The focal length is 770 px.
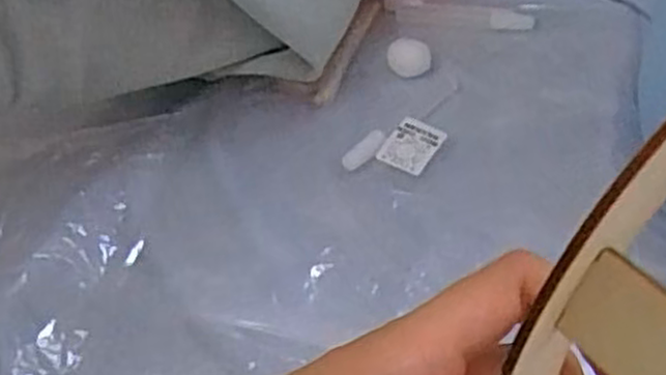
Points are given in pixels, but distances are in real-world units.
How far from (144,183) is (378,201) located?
14.1cm

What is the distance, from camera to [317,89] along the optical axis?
1.661 feet

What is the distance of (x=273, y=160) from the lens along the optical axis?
487mm

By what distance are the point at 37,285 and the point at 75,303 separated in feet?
0.069

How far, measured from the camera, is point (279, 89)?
1.688 feet

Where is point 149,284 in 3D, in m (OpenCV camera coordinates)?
(-0.098, 0.051, 0.430)

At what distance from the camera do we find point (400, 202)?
1.485 ft

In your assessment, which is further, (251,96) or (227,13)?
(251,96)

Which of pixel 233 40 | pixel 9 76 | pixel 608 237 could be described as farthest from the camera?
pixel 233 40

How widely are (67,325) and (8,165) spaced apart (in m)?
0.117

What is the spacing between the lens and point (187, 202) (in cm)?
47.0

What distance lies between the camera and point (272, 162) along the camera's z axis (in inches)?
19.14

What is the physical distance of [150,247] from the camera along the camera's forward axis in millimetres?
449

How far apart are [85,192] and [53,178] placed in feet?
0.073

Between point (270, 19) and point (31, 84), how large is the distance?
139 millimetres

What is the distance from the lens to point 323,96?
0.508 m

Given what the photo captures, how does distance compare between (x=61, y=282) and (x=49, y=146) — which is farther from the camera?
(x=49, y=146)

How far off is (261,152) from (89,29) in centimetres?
12.9

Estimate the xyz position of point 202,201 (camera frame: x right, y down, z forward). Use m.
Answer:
(-0.077, 0.008, 0.471)

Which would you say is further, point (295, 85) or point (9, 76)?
point (295, 85)

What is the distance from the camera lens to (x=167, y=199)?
1.545ft

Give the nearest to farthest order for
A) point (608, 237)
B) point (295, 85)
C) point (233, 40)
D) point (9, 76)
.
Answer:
1. point (608, 237)
2. point (9, 76)
3. point (233, 40)
4. point (295, 85)

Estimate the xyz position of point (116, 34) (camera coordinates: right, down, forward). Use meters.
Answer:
(-0.116, -0.082, 0.424)
